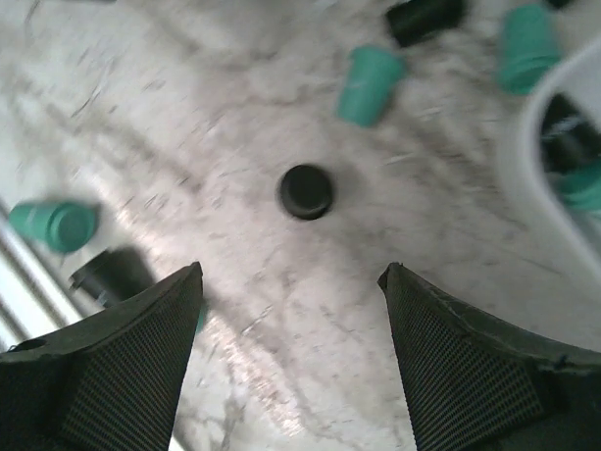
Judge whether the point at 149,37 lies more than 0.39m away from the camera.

No

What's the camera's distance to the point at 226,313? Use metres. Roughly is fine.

0.26m

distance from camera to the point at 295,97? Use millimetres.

258mm

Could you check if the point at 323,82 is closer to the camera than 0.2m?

No

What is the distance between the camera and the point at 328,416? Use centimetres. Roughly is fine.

26cm

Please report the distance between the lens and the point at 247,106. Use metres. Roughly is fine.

0.26m

